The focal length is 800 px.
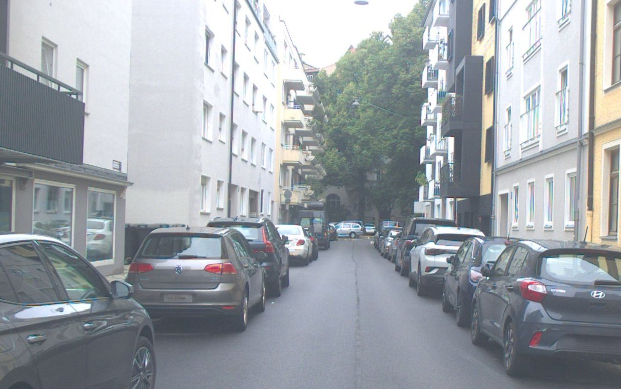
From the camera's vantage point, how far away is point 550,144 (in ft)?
77.7

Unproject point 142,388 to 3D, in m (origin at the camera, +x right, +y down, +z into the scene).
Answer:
(-1.38, 1.53, 6.70)

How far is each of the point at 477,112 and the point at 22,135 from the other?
27698 millimetres

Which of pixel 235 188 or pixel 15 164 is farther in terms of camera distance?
pixel 235 188

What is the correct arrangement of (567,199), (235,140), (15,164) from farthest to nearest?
(235,140)
(567,199)
(15,164)

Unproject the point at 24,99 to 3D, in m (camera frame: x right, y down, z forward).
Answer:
(-3.87, -1.22, 11.30)

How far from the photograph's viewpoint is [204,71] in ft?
106

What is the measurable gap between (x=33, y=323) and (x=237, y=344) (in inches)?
259

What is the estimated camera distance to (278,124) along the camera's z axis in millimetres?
56877

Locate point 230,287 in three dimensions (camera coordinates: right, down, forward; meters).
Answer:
(-1.12, 1.25, 11.44)

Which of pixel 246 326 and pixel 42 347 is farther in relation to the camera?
pixel 246 326

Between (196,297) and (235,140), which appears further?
(235,140)

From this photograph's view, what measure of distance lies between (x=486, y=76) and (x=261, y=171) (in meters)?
17.3

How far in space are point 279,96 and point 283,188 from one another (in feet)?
22.7

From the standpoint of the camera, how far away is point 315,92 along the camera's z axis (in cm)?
6828

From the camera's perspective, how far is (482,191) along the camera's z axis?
35909mm

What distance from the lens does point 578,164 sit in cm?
2027

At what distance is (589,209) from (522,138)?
8.17 metres

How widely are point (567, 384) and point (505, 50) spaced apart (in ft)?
80.8

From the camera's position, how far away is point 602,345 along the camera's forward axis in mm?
8327

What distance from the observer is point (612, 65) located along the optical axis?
1863cm

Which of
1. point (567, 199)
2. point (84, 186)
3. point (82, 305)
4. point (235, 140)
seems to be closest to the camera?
point (82, 305)

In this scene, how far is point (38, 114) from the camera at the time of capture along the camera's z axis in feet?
38.8
